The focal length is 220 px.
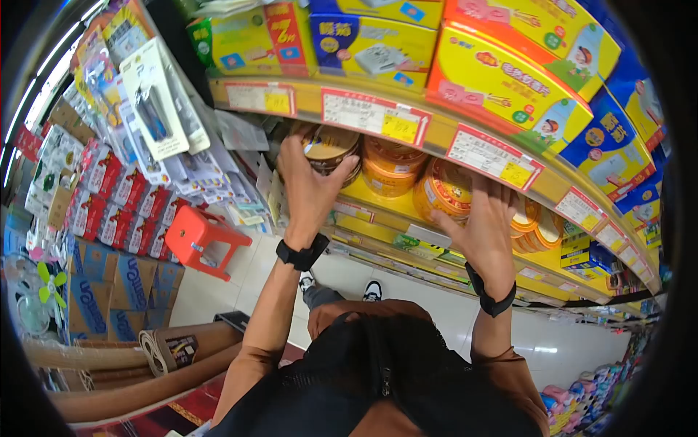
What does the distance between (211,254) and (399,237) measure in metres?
1.380

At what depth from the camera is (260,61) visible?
0.530ft

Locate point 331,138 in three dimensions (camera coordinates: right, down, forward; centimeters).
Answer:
(-0.7, -11.6, 32.7)

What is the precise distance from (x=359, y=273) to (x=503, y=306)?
3.590ft

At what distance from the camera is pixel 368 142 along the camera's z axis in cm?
32.8

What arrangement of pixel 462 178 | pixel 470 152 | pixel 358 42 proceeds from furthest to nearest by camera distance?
pixel 462 178, pixel 470 152, pixel 358 42

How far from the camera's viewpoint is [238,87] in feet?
0.641

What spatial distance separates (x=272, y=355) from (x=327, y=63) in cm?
39.1

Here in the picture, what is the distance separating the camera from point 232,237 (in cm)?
127.1

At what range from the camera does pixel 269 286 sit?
1.030 feet

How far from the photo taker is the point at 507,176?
0.159 meters

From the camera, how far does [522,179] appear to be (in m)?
0.153

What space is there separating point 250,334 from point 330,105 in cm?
33.5

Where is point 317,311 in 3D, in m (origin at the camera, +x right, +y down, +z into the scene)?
(-0.051, 0.266, 0.573)

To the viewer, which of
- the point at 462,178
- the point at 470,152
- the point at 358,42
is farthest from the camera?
the point at 462,178

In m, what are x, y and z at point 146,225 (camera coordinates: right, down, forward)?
(-1.125, 0.063, 0.973)

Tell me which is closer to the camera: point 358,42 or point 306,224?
point 358,42

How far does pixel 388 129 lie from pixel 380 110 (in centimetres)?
1.9

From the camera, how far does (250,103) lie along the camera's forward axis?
208mm

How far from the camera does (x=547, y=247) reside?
26.6 centimetres

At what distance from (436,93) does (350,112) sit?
0.075m

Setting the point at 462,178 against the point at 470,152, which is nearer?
the point at 470,152

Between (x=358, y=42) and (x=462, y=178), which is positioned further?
(x=462, y=178)
